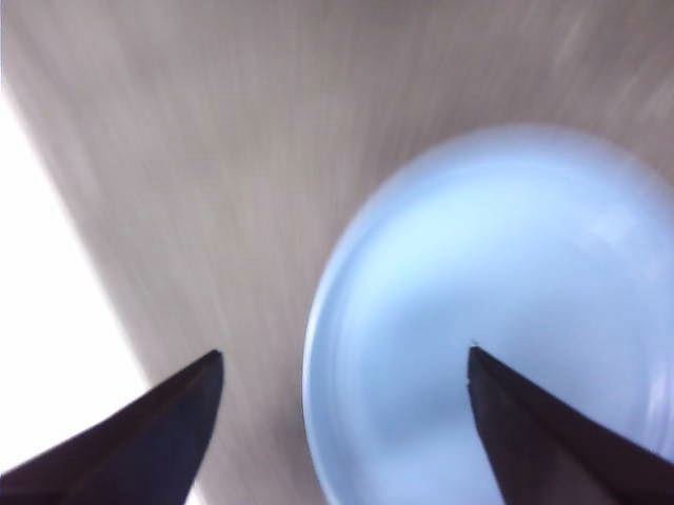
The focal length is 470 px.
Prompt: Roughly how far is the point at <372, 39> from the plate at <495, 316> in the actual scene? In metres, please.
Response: 0.144 m

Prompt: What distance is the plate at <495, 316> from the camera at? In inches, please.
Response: 8.6 in

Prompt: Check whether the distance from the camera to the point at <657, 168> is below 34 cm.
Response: Yep

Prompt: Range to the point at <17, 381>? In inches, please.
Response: 7.9 in

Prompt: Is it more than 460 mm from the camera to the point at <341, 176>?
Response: Nope

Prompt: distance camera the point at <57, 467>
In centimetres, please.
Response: 7.2 cm

